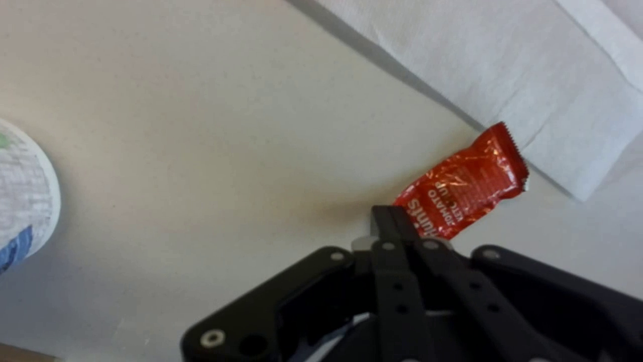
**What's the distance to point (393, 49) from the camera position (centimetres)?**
Roughly 15.3 centimetres from the viewpoint.

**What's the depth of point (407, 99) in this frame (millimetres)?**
Roughly 161 millimetres from the viewpoint.

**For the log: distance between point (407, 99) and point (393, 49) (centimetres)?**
Somewhere around 2.2 centimetres.

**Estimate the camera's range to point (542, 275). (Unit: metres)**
Point (542, 275) sits about 0.109 metres away.

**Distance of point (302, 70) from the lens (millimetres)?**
That's 151 millimetres.

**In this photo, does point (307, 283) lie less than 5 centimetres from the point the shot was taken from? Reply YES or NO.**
NO

